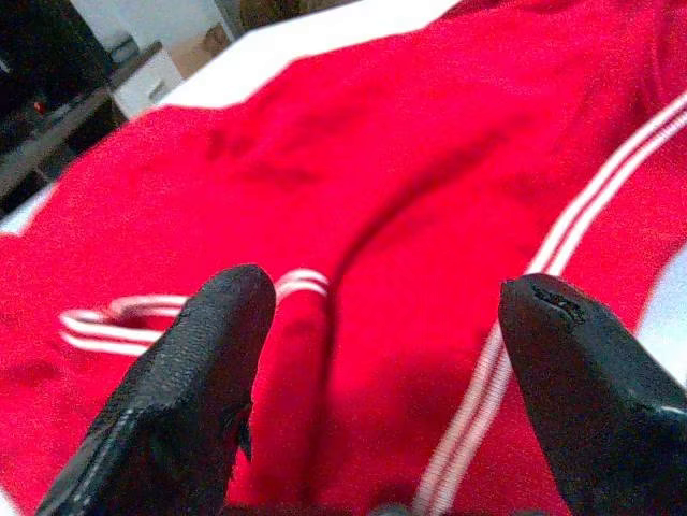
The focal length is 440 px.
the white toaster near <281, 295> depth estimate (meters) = not in frame
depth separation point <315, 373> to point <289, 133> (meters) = 0.122
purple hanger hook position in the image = purple hanger hook not found
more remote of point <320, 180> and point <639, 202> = point <320, 180>
